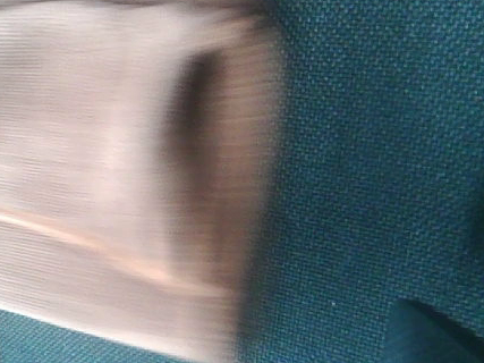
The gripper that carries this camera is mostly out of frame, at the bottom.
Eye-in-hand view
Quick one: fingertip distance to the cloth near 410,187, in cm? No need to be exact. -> 8 cm
